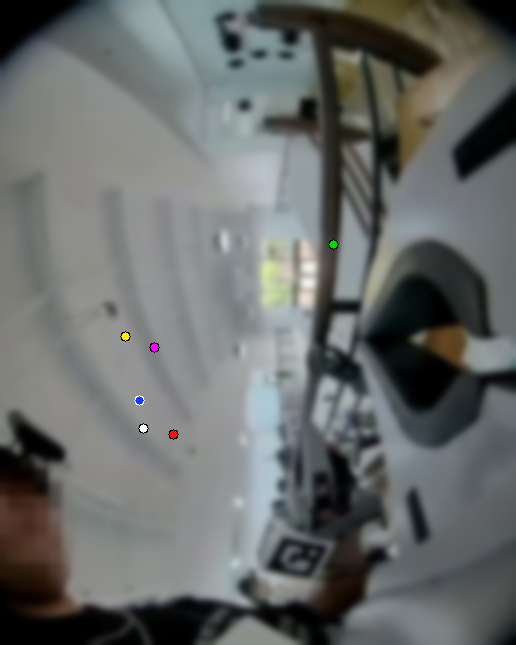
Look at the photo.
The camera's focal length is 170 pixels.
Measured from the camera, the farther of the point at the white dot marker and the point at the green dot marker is the point at the white dot marker.
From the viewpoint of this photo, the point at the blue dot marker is 2.67 m away.
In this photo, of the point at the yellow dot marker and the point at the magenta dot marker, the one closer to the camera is the point at the yellow dot marker.
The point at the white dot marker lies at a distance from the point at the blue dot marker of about 0.53 m.
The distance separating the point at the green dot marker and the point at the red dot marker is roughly 4.71 m.
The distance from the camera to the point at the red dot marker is 3.41 m.
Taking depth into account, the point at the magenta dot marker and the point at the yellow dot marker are 0.70 m apart.
